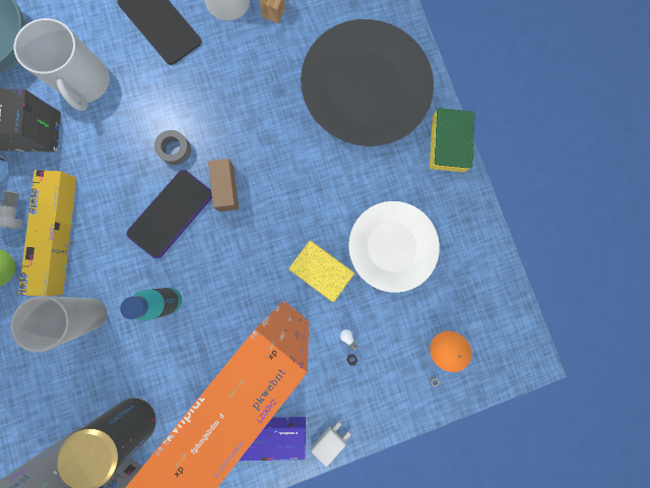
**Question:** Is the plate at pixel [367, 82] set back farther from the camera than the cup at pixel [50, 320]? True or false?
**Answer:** true

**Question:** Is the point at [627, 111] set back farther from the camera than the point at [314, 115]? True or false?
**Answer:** true

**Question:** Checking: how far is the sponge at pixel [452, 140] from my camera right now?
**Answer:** 54.5 centimeters

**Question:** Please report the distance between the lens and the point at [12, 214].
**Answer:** 50.8 centimeters

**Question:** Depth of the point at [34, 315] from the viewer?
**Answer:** 44.6 centimeters

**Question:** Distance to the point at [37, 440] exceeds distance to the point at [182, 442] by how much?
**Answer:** 25.1 centimeters

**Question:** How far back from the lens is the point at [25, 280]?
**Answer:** 48.5 centimeters

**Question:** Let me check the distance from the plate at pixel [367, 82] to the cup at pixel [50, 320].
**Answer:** 64.2 centimeters

